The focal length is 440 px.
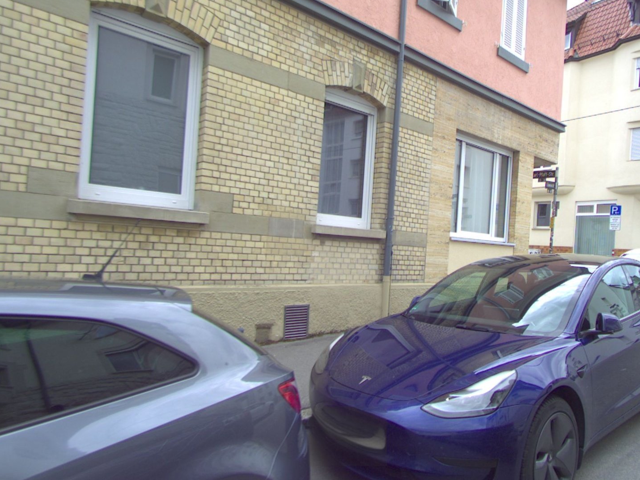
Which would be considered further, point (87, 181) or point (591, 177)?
point (591, 177)

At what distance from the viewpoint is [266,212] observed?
5804 millimetres

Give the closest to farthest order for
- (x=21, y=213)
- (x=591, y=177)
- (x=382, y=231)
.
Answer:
(x=21, y=213) < (x=382, y=231) < (x=591, y=177)

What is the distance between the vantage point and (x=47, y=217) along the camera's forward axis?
4433 millimetres

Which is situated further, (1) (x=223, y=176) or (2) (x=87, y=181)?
(1) (x=223, y=176)

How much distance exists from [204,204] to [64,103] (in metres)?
1.62

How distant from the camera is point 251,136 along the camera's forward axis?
221 inches

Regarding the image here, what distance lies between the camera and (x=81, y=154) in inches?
189

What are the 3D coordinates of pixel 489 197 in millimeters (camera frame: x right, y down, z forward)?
(3638, -864, 9251)

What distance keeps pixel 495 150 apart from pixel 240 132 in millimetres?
5890

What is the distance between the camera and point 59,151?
4.50m

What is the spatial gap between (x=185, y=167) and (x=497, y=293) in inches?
152

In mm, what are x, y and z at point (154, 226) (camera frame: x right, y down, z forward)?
(-1788, -141, 4988)

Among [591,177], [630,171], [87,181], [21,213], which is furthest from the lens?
[591,177]

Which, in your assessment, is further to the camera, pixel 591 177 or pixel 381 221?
pixel 591 177

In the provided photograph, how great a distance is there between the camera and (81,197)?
4.79 metres

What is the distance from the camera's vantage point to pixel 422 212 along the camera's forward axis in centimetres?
754

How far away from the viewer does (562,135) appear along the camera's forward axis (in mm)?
21603

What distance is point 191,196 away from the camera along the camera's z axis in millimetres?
5468

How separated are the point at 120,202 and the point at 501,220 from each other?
772 centimetres

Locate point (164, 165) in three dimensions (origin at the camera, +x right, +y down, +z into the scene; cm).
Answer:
(-180, -83, 535)

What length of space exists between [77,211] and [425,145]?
5.29 m

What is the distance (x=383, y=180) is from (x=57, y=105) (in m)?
4.33
